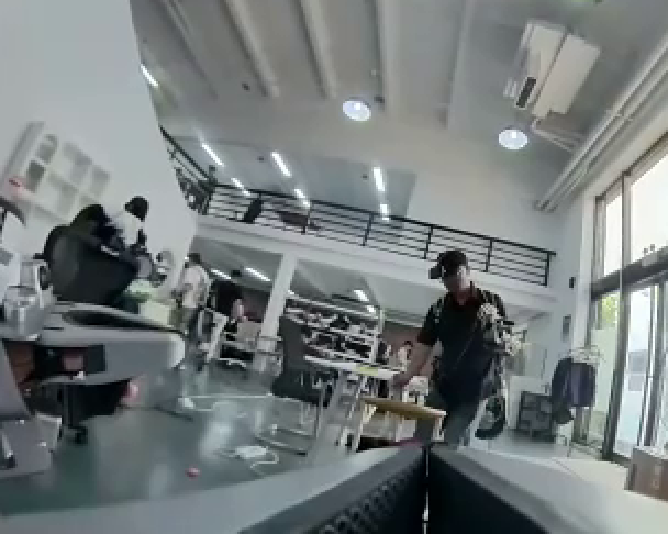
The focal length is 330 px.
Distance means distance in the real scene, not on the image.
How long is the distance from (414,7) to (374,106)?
264.8 centimetres

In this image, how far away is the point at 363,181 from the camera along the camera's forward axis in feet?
23.95

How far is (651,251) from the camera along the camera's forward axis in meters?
3.11

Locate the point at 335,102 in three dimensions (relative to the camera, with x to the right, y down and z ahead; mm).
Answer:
(-107, -3765, 7300)

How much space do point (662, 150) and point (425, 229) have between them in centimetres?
450.7

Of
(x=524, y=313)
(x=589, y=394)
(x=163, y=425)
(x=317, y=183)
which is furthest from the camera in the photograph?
(x=317, y=183)

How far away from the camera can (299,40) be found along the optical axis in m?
6.17

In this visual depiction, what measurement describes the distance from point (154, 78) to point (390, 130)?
6.12m

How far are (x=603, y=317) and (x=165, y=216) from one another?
685.6cm

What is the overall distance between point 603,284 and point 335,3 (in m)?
6.83

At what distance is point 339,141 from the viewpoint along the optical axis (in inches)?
279.93

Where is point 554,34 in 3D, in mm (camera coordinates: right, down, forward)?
(2738, -3232, 3238)

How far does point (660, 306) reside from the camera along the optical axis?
9.169ft

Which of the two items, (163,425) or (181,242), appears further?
(181,242)

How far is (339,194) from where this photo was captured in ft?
25.30

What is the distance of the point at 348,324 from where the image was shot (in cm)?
679.5

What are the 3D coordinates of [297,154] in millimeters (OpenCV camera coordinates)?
(-846, -2424, 7226)

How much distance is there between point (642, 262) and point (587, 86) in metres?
3.22

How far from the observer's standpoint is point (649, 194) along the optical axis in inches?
132.11

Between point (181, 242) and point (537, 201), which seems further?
point (537, 201)

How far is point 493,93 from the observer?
5372 mm

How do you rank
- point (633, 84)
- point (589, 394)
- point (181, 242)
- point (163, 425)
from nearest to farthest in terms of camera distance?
point (163, 425), point (633, 84), point (589, 394), point (181, 242)

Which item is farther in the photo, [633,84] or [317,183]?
[317,183]
